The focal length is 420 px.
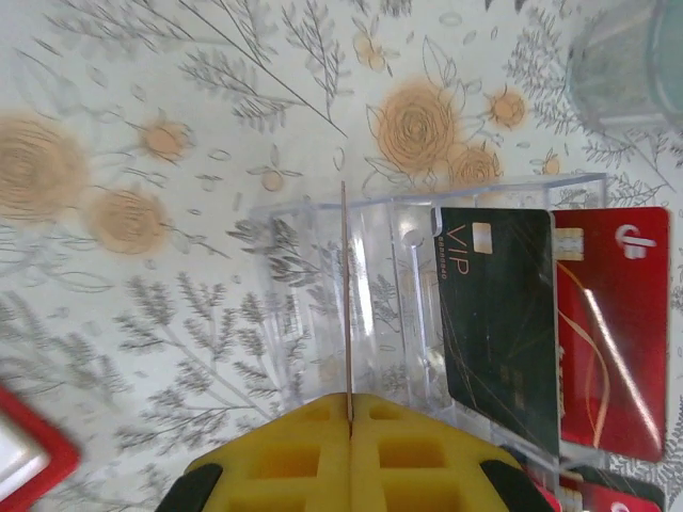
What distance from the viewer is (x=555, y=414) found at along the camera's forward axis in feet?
0.443

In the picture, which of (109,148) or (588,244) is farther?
(109,148)

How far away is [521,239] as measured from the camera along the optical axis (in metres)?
0.132

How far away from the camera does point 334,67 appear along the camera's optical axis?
0.194 metres

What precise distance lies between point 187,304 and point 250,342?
35mm

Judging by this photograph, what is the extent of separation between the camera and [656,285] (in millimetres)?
124

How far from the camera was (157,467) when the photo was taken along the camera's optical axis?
0.646 feet

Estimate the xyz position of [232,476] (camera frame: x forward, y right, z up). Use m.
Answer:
(0.060, -0.016, -0.032)

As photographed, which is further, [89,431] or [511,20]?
[511,20]

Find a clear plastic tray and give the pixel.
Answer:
(310, 277)

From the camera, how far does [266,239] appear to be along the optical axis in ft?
0.644

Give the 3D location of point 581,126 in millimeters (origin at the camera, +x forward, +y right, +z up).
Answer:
(243, 139, 76)

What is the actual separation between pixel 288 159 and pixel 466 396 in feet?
0.424

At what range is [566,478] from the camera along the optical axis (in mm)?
157

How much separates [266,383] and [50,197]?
125 millimetres

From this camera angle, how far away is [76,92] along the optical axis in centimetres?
16.4

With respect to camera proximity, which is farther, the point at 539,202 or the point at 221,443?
the point at 539,202

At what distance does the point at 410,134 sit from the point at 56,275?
0.567 feet
